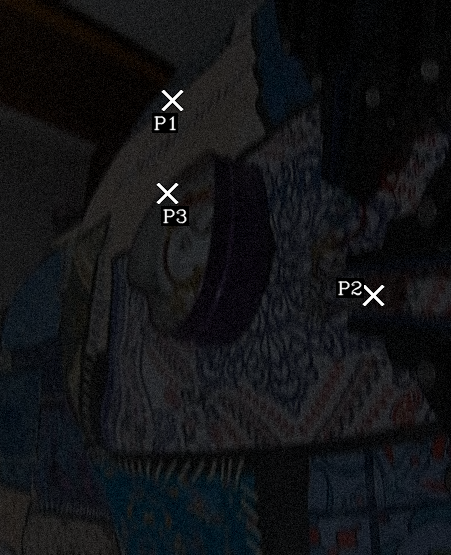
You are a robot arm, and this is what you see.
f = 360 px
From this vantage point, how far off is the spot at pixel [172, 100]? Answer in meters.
0.350 m or so.
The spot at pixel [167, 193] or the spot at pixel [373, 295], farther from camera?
That's the spot at pixel [167, 193].
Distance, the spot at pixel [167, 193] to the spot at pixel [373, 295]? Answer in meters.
Roughly 0.138 m.
